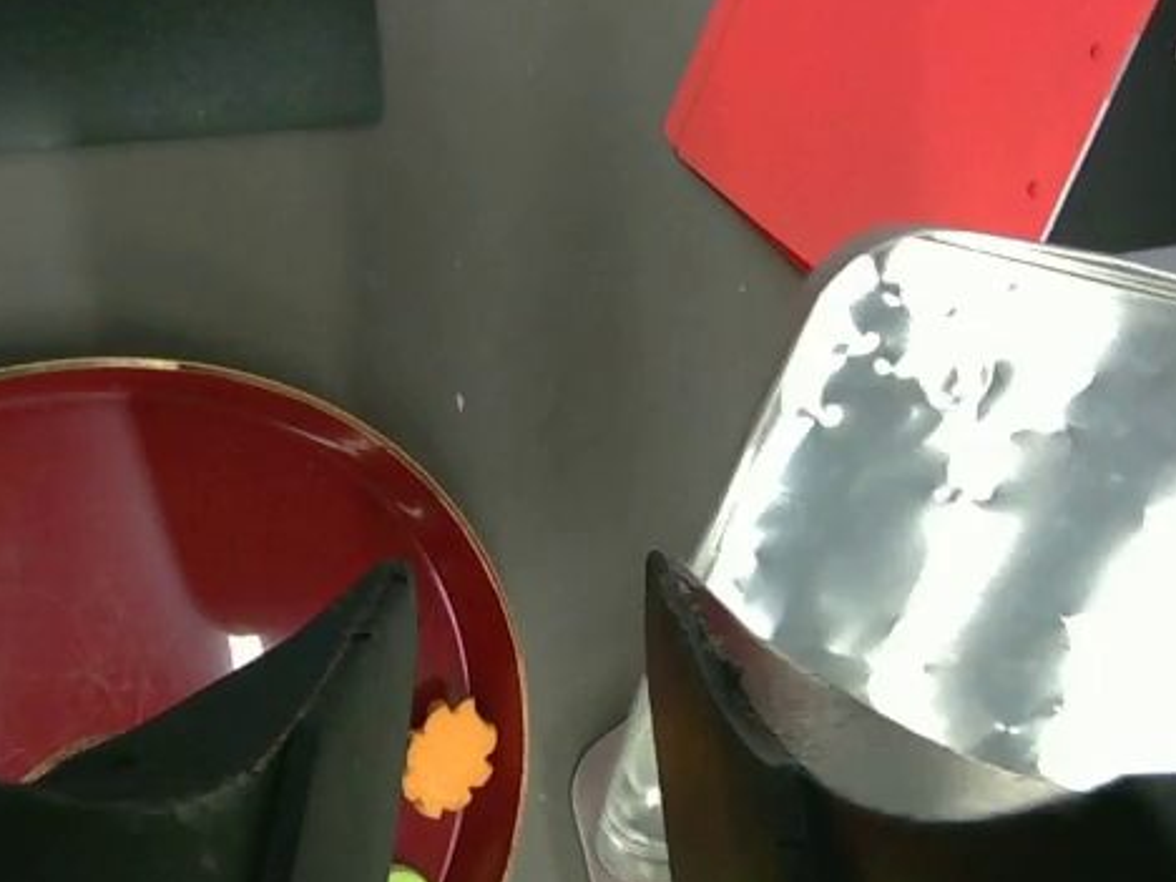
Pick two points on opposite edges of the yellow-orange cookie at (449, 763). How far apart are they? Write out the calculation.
Physical span ~ 4.2 cm
Endpoints: (441, 814), (459, 705)
Span in pixels = sqrt((459 - 441)**2 + (814 - 705)**2) = 110 px
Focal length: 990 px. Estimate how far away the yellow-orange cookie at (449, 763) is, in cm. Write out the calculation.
Depth = focal length * physical span / span in pixels = 990 * 4.2 / 110 = 37.8 cm
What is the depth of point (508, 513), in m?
0.394
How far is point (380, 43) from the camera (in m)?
0.335
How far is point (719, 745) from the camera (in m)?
0.083
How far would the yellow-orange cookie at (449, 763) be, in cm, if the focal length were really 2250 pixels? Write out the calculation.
Depth = focal length * physical span / span in pixels = 2250 * 4.2 / 110 = 85.9 cm
